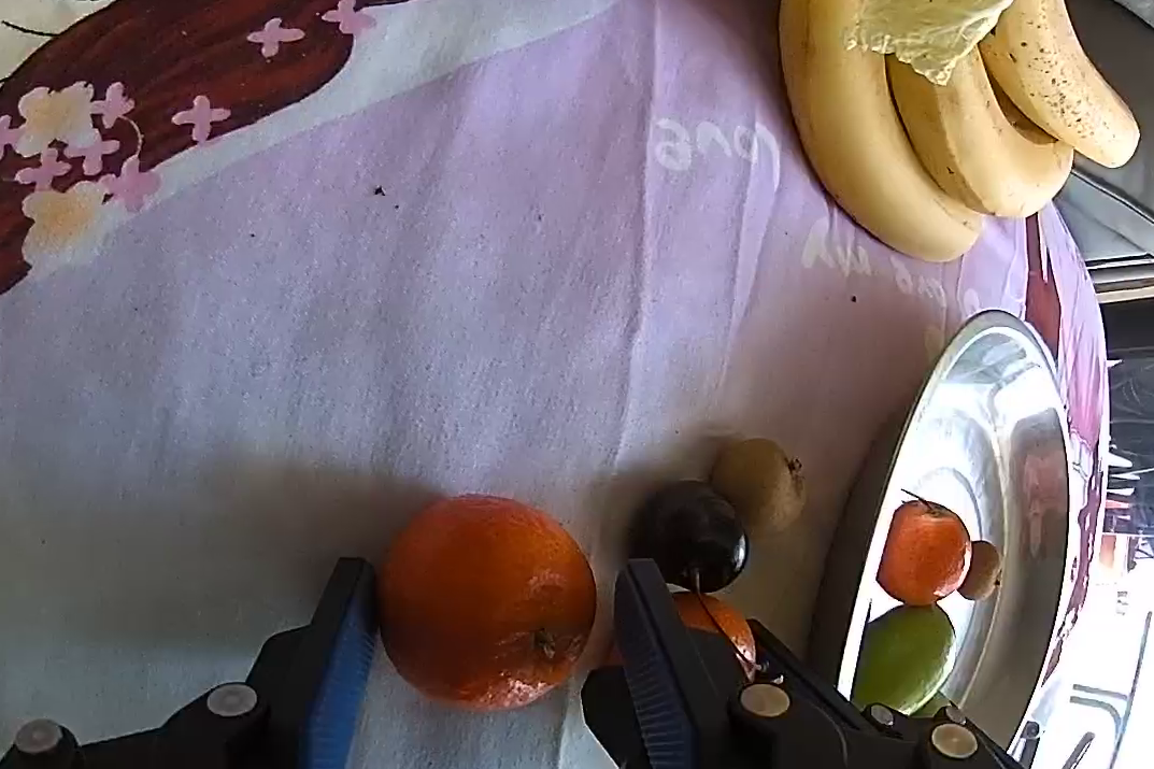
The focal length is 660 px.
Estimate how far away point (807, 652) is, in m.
0.182
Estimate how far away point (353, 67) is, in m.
0.122
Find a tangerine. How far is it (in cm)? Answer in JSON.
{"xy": [485, 598], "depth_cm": 10.8}
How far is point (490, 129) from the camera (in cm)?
13.6
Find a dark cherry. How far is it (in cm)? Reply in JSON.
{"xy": [688, 530], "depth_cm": 14.1}
